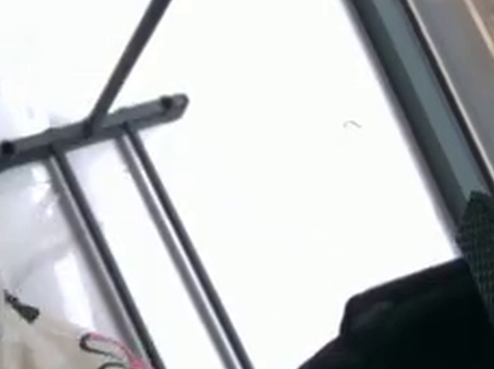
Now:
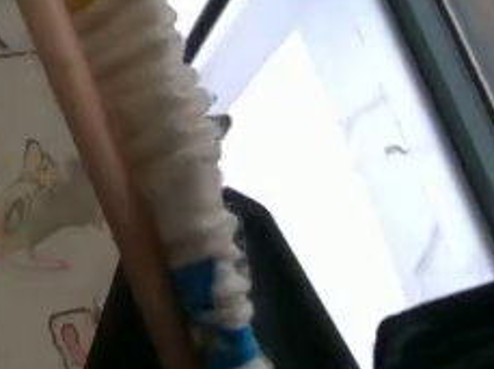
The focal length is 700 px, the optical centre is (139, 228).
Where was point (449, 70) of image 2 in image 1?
[399, 42]
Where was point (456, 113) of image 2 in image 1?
[406, 85]
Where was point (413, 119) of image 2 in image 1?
[371, 96]
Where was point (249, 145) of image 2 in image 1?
[205, 122]
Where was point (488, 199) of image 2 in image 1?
[439, 169]
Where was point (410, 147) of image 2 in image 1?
[365, 123]
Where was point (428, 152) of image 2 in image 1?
[386, 128]
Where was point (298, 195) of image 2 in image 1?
[255, 170]
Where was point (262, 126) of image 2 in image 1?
[217, 102]
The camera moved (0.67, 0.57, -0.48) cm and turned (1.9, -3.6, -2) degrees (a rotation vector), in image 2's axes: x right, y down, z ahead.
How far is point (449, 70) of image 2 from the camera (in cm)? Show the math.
In image 1: (399, 42)
Lens distortion: small
Without the rotation = (399, 42) rotated by (-1.9, 3.6, 2) degrees = (454, 72)
Shift in x = 454 - 449 = 5 px, too small to triangulate
Depth ≈ 145.1 cm
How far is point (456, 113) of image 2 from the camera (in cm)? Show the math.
In image 1: (406, 85)
Lens distortion: small
Without the rotation = (406, 85) rotated by (-1.9, 3.6, 2) degrees = (460, 116)
Shift in x = 460 - 456 = 4 px, too small to triangulate
Depth ≈ 143.5 cm
